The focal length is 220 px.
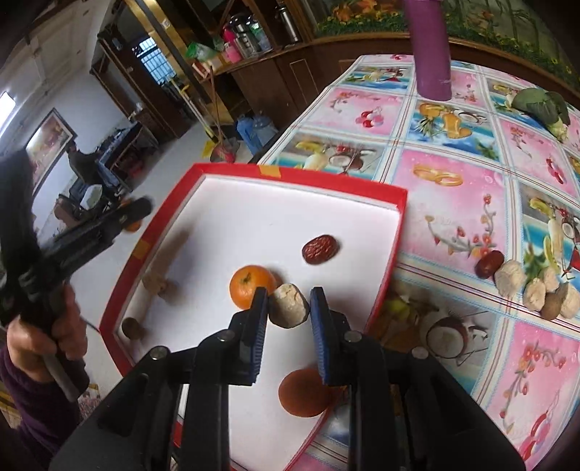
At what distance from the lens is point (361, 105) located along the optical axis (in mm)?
288

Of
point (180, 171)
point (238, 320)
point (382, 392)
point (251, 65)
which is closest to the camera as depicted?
point (382, 392)

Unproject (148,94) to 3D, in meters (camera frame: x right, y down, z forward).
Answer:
(-2.120, -2.201, 2.364)

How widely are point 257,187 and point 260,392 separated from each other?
8.01 inches

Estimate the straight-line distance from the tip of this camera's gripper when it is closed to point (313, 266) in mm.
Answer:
53

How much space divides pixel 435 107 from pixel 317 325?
0.348m

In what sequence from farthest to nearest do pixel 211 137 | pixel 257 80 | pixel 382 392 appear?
pixel 211 137
pixel 257 80
pixel 382 392

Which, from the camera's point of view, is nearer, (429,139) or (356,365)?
(356,365)

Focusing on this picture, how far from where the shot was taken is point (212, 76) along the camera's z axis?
4.277 feet

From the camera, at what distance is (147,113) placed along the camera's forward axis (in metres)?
2.721

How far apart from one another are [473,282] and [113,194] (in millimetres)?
3861

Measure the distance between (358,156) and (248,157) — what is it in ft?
5.579

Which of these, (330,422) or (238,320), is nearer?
(238,320)

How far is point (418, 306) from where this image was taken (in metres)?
0.135

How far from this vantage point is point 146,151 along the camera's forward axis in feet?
10.833

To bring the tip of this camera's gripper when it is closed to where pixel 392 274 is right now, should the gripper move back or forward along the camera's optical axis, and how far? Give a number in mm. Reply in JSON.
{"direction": "forward", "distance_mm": 26}

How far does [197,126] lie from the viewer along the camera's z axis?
9.817ft

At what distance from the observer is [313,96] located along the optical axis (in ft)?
4.105

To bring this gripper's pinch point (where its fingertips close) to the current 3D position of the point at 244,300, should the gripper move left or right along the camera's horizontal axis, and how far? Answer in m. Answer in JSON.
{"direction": "left", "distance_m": 0.032}

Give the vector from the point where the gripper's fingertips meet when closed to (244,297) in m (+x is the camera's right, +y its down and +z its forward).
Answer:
(-0.031, 0.005, 0.021)

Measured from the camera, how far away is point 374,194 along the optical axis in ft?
0.583

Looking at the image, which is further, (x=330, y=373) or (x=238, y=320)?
(x=238, y=320)

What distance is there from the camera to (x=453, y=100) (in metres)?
0.232

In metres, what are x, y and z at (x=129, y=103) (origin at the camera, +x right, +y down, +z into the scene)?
(-3.160, -2.728, 3.008)

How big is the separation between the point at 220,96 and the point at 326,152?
189.6 cm

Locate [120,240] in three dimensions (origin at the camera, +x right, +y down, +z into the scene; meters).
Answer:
(-1.972, 0.018, 2.103)

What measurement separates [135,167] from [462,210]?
4221 millimetres
